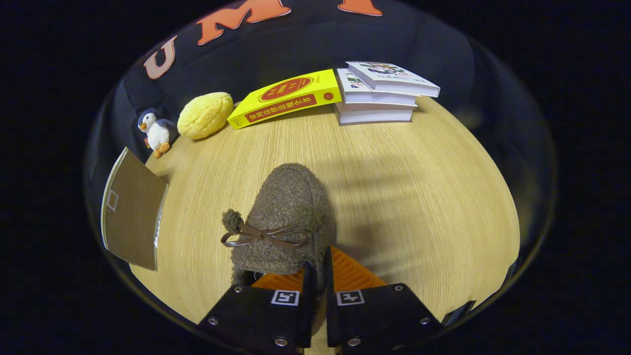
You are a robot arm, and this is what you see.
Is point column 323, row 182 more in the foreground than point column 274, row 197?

nope

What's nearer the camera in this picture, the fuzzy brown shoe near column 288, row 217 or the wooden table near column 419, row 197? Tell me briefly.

Should be the fuzzy brown shoe.

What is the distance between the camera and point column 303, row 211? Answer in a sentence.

Its depth is about 137 millimetres.

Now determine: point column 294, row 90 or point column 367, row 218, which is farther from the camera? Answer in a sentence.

The more distant is point column 294, row 90.

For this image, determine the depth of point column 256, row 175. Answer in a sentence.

It's roughly 249 millimetres from the lens.

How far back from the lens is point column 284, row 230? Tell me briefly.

About 120 millimetres from the camera.

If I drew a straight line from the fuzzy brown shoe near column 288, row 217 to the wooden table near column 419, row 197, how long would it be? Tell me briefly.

~173 millimetres

